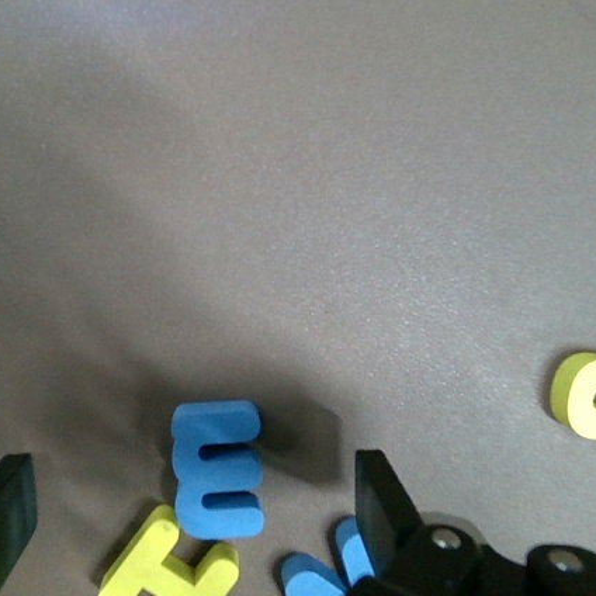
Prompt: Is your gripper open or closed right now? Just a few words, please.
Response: Open, with jaws apart

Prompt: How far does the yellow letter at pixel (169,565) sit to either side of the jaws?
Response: left: 7 mm

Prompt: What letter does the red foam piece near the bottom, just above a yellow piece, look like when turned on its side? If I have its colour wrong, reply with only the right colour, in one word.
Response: Blue

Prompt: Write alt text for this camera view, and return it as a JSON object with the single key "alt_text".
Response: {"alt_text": "Blue and yellow foam letter shapes on a plain grey surface, with a robot's black gripper jaws at the lower edges of the view."}

